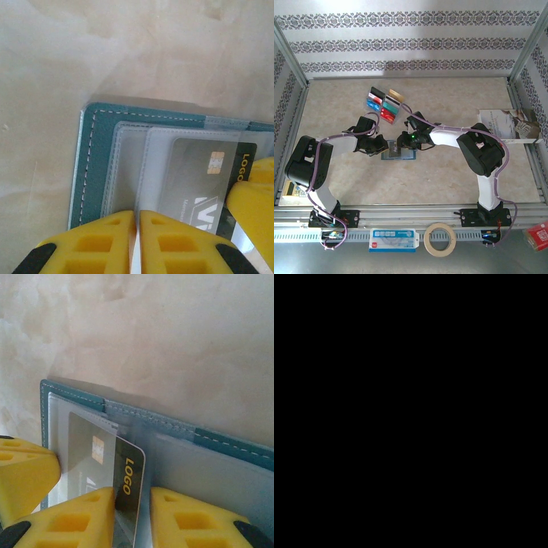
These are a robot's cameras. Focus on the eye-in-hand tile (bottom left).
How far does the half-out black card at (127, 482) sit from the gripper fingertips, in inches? That's about 0.3 inches.
